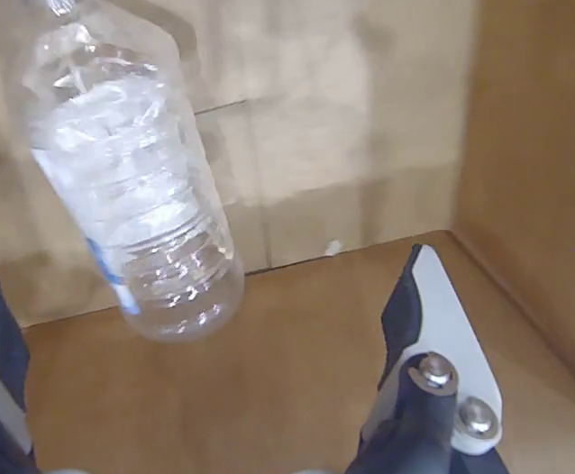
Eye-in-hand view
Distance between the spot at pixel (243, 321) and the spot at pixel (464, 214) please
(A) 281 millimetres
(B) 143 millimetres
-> B
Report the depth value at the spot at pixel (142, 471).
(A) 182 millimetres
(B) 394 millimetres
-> A
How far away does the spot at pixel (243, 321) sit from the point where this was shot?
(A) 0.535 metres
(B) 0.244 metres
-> B
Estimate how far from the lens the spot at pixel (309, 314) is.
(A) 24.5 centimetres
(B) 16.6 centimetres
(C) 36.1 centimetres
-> A
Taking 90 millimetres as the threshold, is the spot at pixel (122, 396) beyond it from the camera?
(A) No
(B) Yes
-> B
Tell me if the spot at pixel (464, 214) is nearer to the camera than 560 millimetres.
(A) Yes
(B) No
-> A
